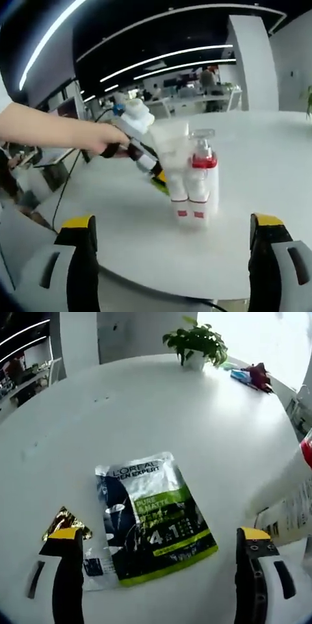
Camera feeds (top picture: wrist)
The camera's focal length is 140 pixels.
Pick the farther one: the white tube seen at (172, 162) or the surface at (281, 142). The surface at (281, 142)
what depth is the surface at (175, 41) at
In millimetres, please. 3050 millimetres
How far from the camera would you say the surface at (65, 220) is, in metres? 0.329 metres
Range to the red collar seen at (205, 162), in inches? 7.4 inches
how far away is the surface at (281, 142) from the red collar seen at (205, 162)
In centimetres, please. 47.3 centimetres
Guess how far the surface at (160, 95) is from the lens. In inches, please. 175.6 inches
